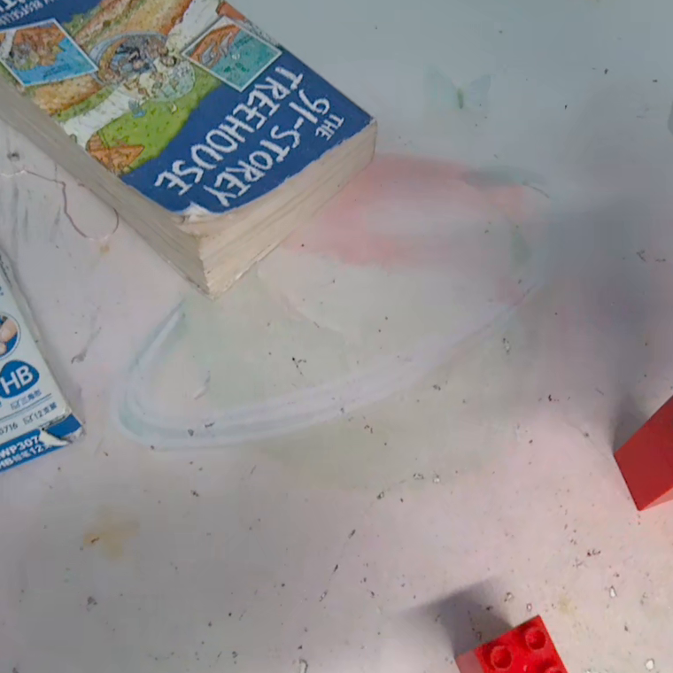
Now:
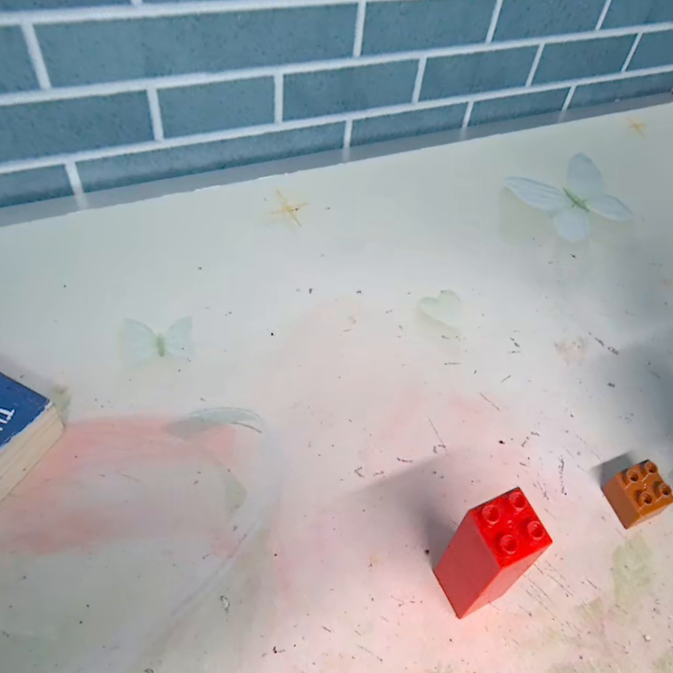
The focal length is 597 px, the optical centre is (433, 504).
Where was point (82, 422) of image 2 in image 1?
[387, 155]
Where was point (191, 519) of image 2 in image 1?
[480, 264]
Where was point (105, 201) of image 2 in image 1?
out of view
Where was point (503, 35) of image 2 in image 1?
out of view
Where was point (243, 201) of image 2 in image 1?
out of view
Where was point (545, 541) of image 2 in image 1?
out of view
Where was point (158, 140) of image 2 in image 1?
out of view
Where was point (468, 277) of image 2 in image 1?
out of view
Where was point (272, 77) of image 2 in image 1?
out of view
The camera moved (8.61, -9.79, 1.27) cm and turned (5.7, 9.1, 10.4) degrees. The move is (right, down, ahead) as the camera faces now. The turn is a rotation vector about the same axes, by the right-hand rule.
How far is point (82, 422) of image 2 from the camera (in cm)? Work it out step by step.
Match in image 1: (387, 155)
Lens distortion: small, but non-square pixels can throw off triangulation
Estimated depth ≈ 33.9 cm
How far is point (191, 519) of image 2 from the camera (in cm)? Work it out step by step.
Match in image 1: (480, 264)
Lens distortion: small, but non-square pixels can throw off triangulation
Estimated depth ≈ 33.0 cm
